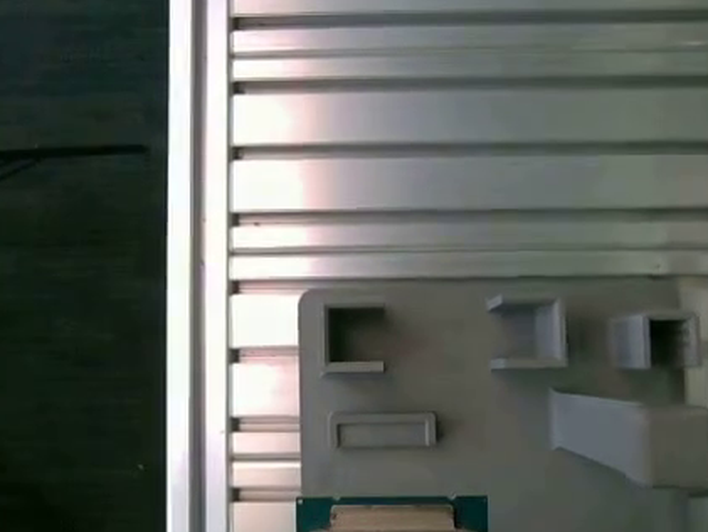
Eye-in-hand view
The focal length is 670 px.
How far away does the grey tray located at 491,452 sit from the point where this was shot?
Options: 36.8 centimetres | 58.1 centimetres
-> 36.8 centimetres
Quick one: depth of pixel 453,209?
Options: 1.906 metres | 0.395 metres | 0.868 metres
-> 0.395 metres
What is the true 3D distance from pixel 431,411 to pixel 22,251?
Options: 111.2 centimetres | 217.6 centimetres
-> 111.2 centimetres
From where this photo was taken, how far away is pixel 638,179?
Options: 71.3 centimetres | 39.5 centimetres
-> 39.5 centimetres
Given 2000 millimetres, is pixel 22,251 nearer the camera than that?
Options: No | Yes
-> Yes
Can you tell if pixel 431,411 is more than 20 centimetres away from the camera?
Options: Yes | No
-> Yes
